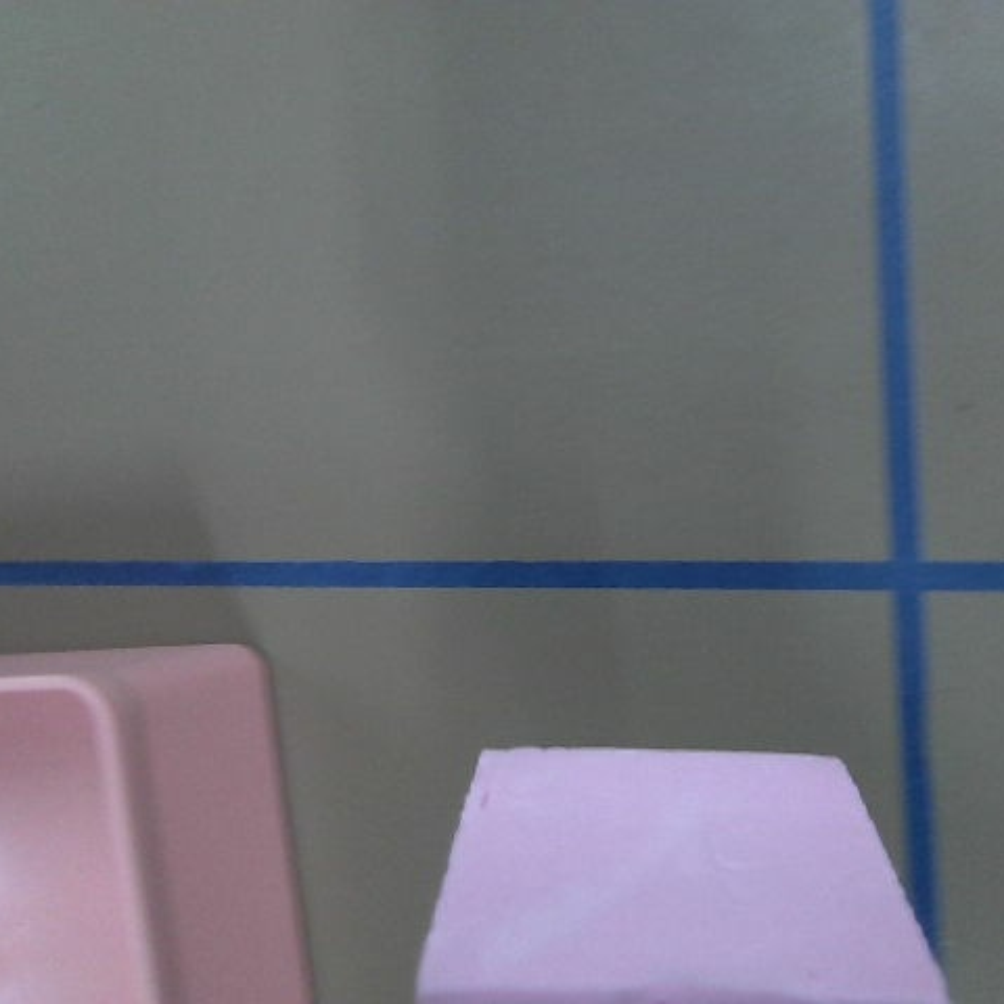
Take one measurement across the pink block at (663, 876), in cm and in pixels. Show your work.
Real size ≈ 6.5 cm
Edges: (446, 876), (894, 876)
Size in pixels = 894 - 446 = 448 px
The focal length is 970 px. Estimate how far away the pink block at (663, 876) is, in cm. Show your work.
Distance = focal length · real size / size in pixels = 970 · 6.5 / 448 = 14.1 cm
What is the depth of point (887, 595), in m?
0.329
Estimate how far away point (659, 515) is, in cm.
34.3
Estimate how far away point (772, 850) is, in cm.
14.6
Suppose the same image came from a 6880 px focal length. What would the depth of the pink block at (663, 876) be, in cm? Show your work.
Distance = focal length · real size / size in pixels = 6880 · 6.5 / 448 = 99.8 cm
